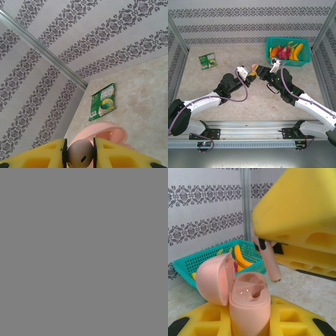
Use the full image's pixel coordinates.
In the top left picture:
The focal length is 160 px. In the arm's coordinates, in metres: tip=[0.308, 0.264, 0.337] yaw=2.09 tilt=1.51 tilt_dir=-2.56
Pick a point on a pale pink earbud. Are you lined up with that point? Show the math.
Pale pink earbud: at (80, 152)
Going straight down, the gripper lands at: (80, 146)
Gap right in the image ≈ 0.002 m
Gap up in the image ≈ -0.007 m
Image right, in the arm's axes = (cos(yaw), sin(yaw)) = (cos(2.09), sin(2.09)) = (-0.496, 0.868)
Image up, in the arm's axes = (-sin(yaw), cos(yaw)) = (-0.868, -0.496)
Move = gap right × image right + gap up × image up = 0.002 × (-0.496, 0.868) + (-0.007) × (-0.868, -0.496) = (0.005, 0.005) m
Goal = tip + move = (0.308, 0.264) + (0.005, 0.005) = (0.313, 0.269) m
Length of the move = √(0.005² + 0.005²) = 0.007 m
Lined up (within 0.02 m)? 0.007 < 0.02, so yes
